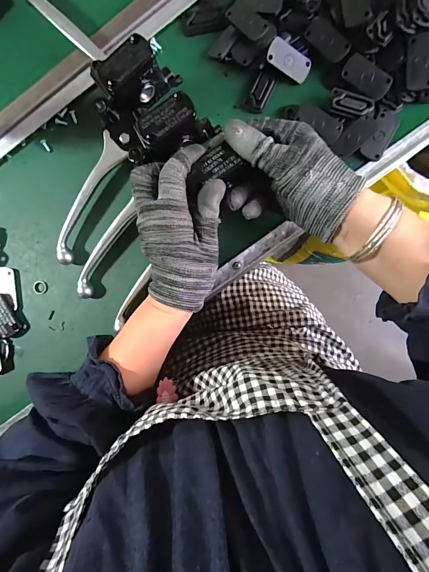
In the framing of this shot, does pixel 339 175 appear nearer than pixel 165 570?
No

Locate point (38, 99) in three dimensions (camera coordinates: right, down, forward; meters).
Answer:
(-0.196, -0.207, 0.347)

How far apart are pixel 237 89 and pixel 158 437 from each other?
0.350 meters

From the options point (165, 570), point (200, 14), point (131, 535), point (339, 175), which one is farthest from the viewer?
point (200, 14)

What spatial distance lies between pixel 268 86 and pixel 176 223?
0.196 meters

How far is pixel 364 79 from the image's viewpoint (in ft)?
1.023

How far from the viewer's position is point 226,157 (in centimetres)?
26.4

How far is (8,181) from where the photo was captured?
36.3 cm

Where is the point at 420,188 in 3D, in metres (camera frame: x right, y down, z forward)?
(0.243, -0.115, 0.369)

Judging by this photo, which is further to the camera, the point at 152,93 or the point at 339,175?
the point at 152,93

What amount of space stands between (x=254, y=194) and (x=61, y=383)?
0.257 meters

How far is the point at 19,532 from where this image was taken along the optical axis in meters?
0.205

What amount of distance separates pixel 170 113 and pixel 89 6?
207mm

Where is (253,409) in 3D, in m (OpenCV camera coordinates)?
(0.026, 0.085, 0.213)

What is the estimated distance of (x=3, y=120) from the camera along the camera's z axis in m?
0.351

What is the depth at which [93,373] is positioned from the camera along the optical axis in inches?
11.39

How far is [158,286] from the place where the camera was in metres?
0.292

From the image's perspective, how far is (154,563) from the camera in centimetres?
16.1

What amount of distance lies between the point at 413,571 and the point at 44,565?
7.99 inches

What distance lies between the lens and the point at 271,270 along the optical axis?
0.527 meters

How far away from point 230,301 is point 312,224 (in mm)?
217

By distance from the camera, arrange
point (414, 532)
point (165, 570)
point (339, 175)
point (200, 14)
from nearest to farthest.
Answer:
point (414, 532) → point (165, 570) → point (339, 175) → point (200, 14)

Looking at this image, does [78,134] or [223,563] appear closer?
[223,563]
